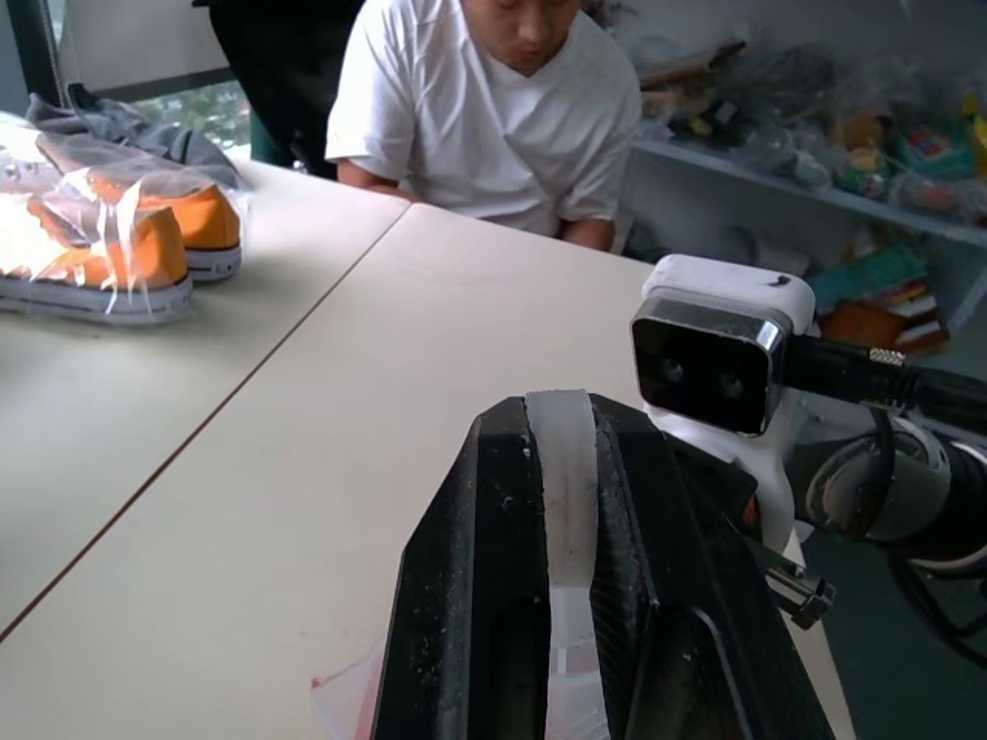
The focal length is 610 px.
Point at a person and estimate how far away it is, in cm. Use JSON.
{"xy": [486, 100], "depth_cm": 88.4}
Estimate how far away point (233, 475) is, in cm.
34.4
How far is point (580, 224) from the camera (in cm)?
104.2
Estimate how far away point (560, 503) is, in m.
0.08
